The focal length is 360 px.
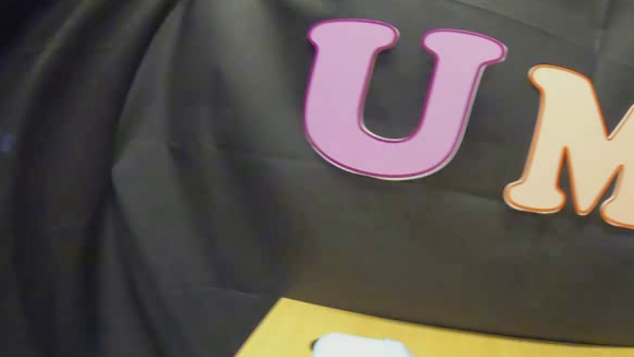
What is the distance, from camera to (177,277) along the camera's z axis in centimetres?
70.5

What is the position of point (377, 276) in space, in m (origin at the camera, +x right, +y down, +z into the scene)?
(0.107, 0.205, 0.614)

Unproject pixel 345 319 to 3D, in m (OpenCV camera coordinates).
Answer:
(0.044, 0.311, 0.640)

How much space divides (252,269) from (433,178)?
1.332ft

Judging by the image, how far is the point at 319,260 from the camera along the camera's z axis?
643mm

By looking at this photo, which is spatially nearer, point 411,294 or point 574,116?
point 574,116

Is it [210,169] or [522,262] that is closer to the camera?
[522,262]

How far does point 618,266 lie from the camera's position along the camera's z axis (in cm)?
46.3

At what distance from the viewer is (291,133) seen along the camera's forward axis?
599mm

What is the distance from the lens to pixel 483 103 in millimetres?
496

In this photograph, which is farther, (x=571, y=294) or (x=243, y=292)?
(x=243, y=292)

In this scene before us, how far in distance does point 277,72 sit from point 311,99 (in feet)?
0.291

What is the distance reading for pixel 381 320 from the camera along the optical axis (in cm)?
63.4

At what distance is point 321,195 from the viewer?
1.995 feet

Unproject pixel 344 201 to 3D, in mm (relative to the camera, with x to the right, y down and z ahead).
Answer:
(47, 44, 597)

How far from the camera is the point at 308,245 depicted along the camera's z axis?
640mm

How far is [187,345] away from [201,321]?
3.93 inches

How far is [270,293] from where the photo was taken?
27.42 inches

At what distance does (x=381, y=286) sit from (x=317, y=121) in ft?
1.173

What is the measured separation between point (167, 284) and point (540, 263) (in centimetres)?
77.7

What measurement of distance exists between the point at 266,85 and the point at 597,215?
2.102 feet
